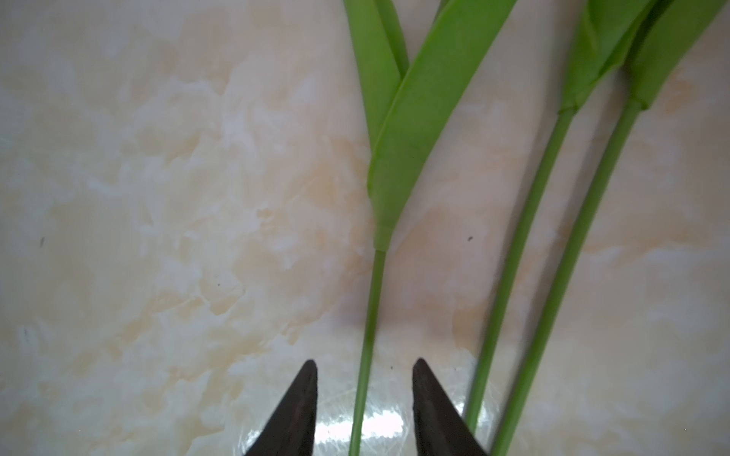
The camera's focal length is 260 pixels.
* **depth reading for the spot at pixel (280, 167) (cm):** 11.3
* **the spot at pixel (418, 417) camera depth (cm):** 8.2
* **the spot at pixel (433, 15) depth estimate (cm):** 10.3
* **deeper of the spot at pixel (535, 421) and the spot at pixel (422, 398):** spot at pixel (535, 421)
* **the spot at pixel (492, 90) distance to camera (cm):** 10.2
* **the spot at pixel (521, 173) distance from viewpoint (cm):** 10.2
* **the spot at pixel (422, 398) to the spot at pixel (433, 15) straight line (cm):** 13.1
